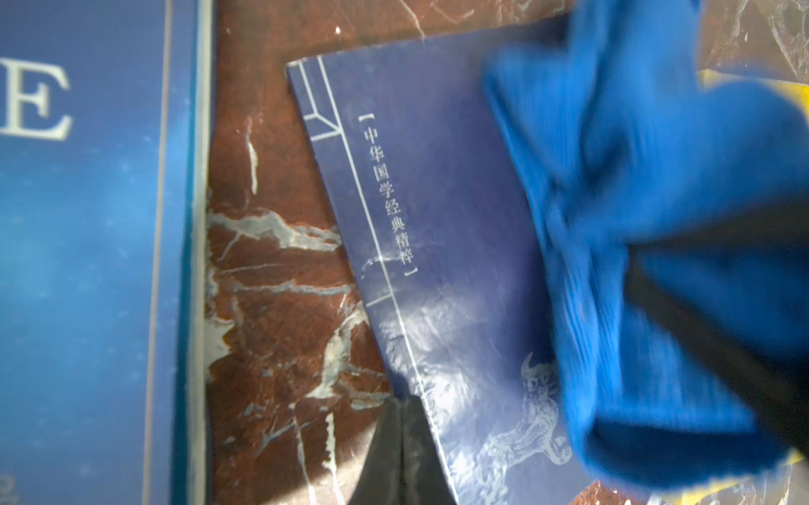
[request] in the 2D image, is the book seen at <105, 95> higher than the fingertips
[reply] Yes.
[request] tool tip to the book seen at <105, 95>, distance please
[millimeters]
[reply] About 110mm straight-line.
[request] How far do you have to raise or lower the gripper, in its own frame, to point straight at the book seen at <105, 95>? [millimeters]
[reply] For the arm to point straight at the book seen at <105, 95>, its up/down shift in the gripper's own frame is 88mm up.
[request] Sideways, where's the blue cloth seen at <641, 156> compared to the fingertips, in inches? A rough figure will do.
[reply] Roughly 3in right for the blue cloth seen at <641, 156>.
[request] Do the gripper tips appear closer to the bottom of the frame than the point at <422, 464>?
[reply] No.
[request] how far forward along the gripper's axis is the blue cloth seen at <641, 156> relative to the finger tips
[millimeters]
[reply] That'd be 24mm.
